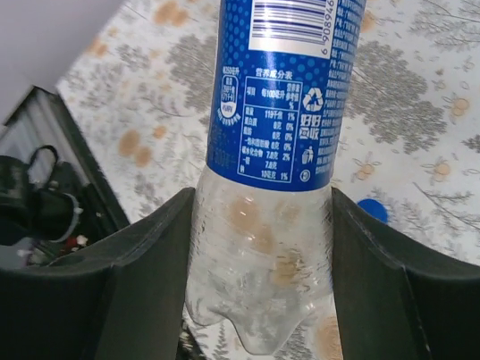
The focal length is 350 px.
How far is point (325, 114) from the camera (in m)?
0.106
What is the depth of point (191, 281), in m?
0.124
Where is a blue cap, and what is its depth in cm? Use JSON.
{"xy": [376, 205], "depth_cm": 29.1}
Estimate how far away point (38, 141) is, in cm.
59.4
